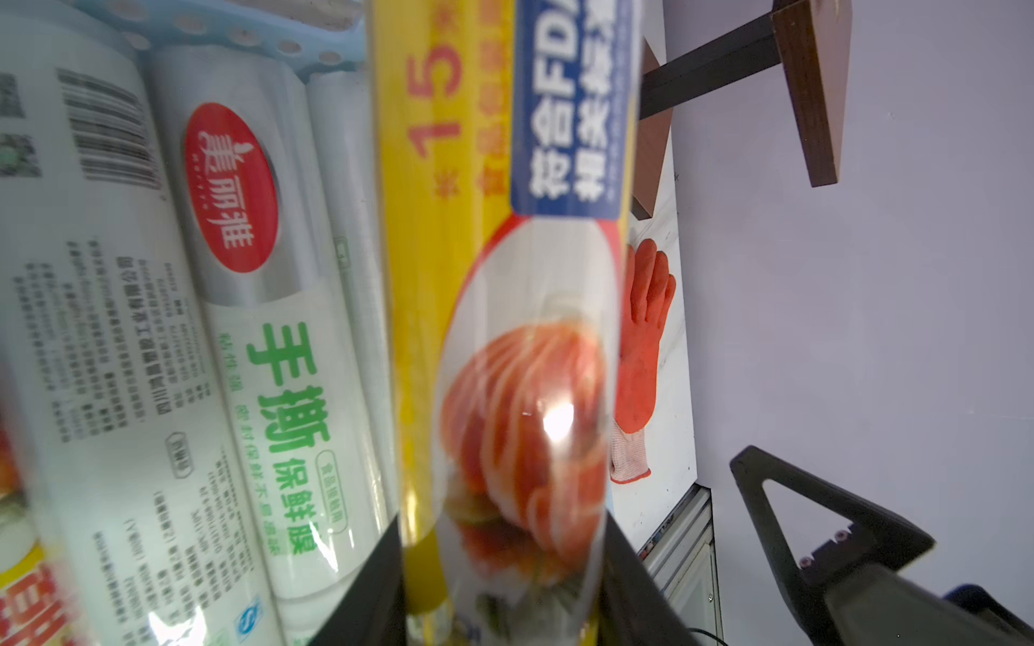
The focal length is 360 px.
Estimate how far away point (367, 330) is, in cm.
15.2
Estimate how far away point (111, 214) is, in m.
0.103
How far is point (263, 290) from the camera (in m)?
0.129
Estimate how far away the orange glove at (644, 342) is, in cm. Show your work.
True size ≈ 23.5 cm
Edges: (634, 481), (653, 241)
Size in the image = sqrt((653 - 634)^2 + (481 - 241)^2) = 241 px
Depth = focal length * true size / size in the image = 360 * 23.5 / 241 = 35.1 cm
